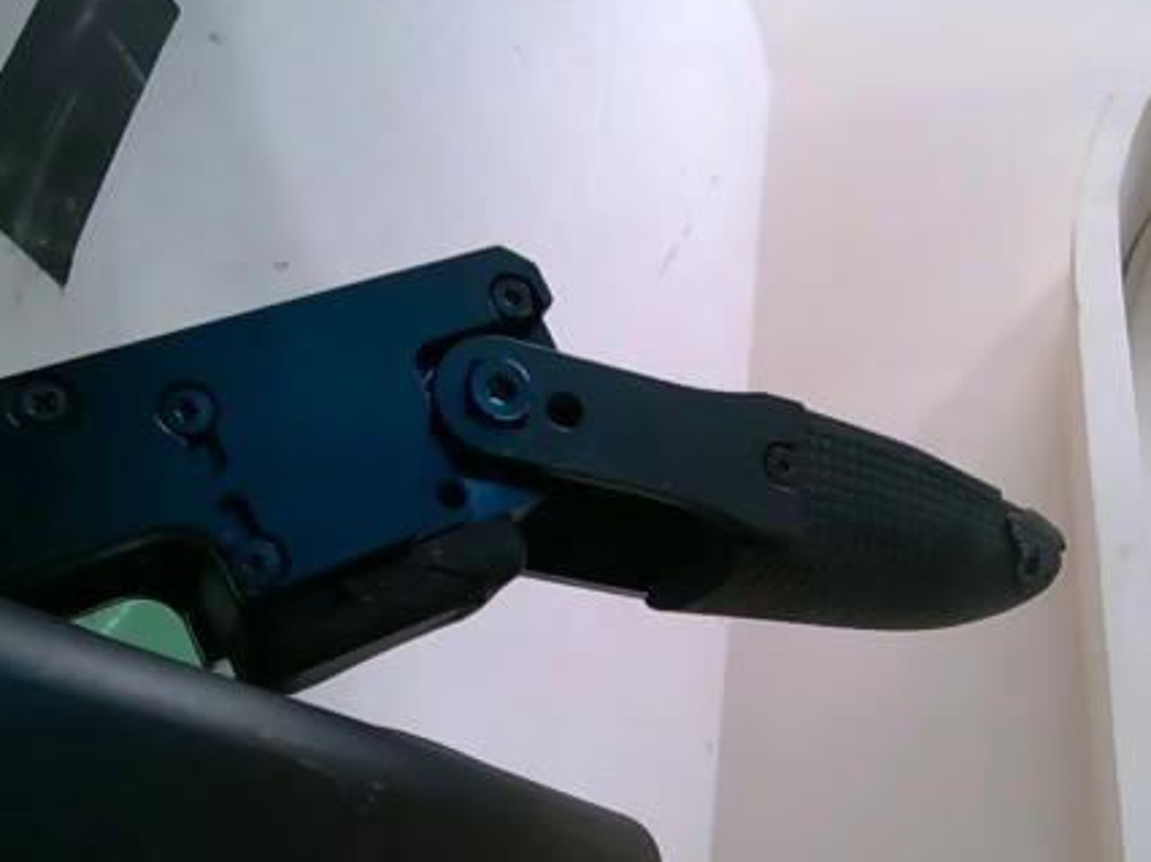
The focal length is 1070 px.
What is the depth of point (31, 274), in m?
0.215
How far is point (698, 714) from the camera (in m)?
0.658
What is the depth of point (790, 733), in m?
0.678
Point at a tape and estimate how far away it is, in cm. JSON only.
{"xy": [63, 93], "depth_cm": 22.4}
